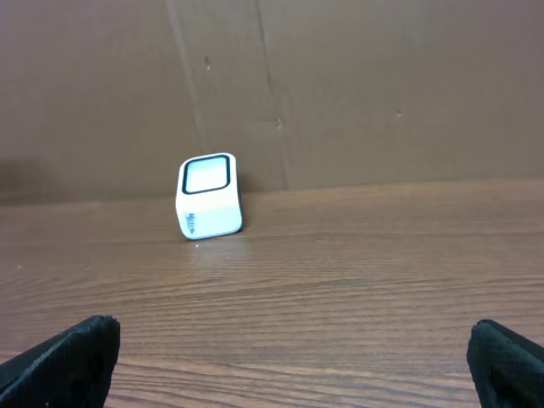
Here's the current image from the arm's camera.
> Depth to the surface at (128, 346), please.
approx. 38.4 cm
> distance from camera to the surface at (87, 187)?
approx. 81.3 cm
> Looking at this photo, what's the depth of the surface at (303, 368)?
approx. 31.6 cm
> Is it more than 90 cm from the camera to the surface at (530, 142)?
no
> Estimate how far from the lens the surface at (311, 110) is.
approx. 61.5 cm
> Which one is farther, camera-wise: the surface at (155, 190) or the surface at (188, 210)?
the surface at (155, 190)
